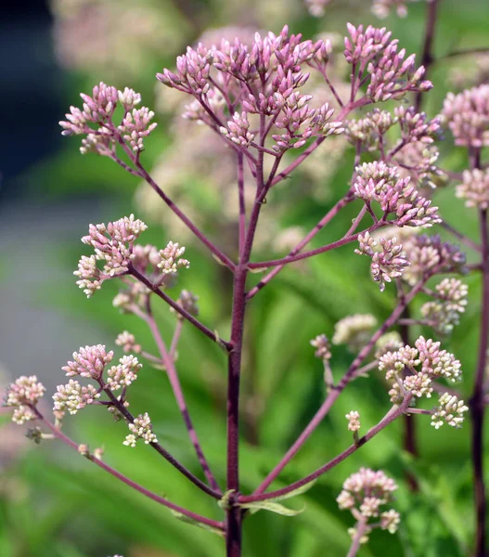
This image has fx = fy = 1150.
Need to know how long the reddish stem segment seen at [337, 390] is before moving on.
Approx. 0.103 meters.
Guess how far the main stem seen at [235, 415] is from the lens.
Approx. 0.406 meters.
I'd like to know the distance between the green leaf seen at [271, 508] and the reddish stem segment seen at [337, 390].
Approx. 0.065 meters.
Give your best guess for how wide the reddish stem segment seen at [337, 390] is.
Approx. 0.003 meters.
